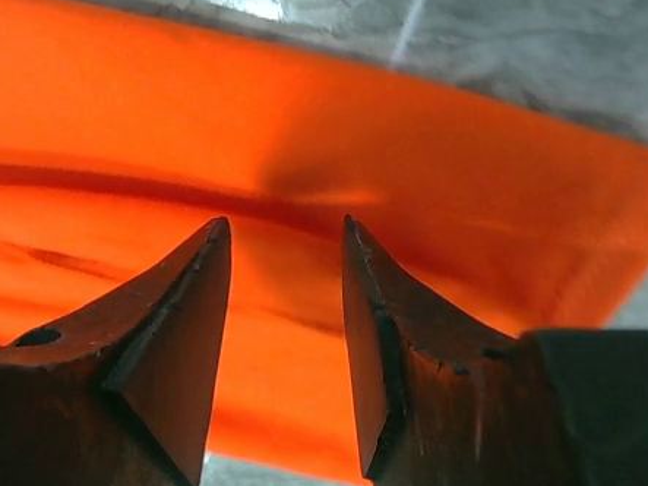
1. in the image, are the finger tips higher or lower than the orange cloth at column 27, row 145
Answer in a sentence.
In the image, the finger tips appear lower than the orange cloth at column 27, row 145.
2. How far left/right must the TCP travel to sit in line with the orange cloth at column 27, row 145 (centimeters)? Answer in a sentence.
Measured sideways from the fingers, the position of the orange cloth at column 27, row 145 is 7.7 cm to the left.
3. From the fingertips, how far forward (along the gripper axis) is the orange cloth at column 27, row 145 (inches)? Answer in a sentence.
Along the tool axis, the orange cloth at column 27, row 145 sits beyond the tool tip by 1.2 in.
